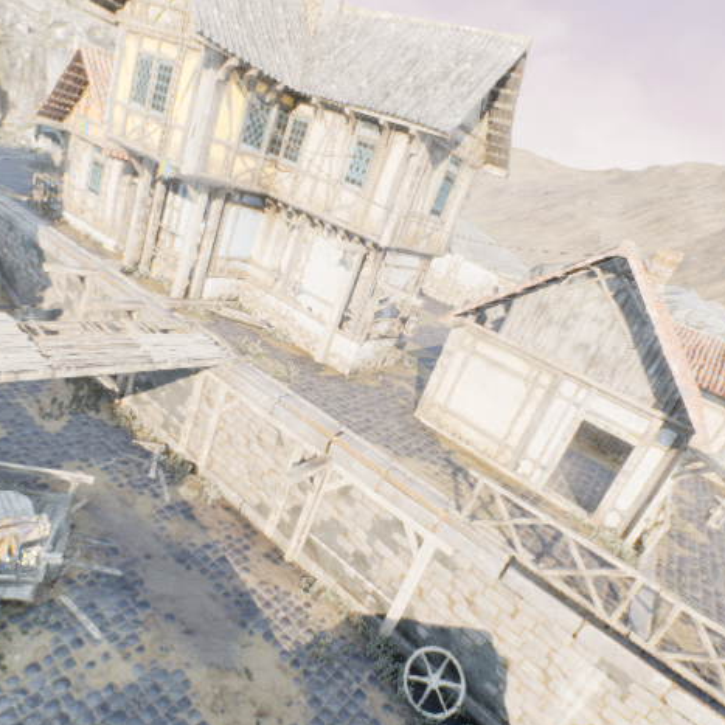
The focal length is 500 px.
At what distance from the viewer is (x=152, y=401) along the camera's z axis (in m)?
14.5

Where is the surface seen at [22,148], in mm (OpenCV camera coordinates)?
(-21137, -13326, 30153)

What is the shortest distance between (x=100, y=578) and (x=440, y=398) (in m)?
8.85

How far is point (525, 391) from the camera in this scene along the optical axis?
40.4ft

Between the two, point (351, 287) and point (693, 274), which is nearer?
point (351, 287)

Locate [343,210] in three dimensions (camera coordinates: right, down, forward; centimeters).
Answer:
(-54, -432, 1401)

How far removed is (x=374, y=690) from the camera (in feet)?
31.8

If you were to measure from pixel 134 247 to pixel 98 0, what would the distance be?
670 cm

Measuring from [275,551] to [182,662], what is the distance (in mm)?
3483

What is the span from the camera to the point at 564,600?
8920mm

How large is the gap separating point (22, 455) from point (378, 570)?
8934 millimetres

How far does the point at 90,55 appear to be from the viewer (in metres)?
16.1

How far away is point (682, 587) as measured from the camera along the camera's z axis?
10773 millimetres

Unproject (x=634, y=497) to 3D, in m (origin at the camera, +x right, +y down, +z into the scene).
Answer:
(6.05, 3.01, 11.30)

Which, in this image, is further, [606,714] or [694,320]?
[694,320]

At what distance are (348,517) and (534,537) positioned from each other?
395 centimetres

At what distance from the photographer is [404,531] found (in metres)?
10.4

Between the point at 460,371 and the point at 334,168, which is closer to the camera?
the point at 460,371

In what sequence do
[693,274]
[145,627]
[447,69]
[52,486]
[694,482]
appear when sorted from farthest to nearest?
[693,274] → [694,482] → [447,69] → [52,486] → [145,627]

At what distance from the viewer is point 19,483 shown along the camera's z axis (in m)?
11.1

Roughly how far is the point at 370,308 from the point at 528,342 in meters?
4.65

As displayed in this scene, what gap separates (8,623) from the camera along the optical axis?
8.30 meters

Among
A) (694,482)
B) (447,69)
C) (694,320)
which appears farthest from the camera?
(694,320)
